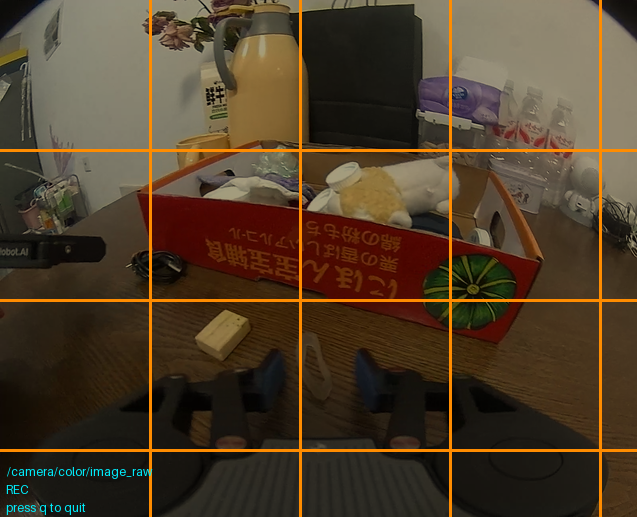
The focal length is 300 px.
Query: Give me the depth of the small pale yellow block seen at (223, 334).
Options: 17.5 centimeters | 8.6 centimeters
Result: 17.5 centimeters
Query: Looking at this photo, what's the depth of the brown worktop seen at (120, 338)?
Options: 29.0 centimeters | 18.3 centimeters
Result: 18.3 centimeters
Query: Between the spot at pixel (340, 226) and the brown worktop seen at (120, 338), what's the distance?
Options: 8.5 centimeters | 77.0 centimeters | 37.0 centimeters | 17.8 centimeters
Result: 17.8 centimeters
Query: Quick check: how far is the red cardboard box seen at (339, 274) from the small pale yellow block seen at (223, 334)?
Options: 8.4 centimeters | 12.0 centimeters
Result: 8.4 centimeters
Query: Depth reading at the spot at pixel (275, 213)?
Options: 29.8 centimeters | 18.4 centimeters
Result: 18.4 centimeters
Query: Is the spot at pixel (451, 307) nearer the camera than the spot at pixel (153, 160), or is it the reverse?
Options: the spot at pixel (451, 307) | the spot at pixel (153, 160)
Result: the spot at pixel (451, 307)
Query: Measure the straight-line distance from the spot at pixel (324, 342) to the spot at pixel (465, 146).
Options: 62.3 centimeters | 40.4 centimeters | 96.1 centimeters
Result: 40.4 centimeters
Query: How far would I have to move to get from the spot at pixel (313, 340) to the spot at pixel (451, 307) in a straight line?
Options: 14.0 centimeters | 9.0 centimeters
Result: 9.0 centimeters
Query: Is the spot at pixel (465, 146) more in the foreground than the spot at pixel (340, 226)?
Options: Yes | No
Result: No
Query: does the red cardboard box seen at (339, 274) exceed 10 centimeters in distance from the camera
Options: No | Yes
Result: Yes
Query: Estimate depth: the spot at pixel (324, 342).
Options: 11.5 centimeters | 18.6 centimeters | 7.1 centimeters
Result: 18.6 centimeters
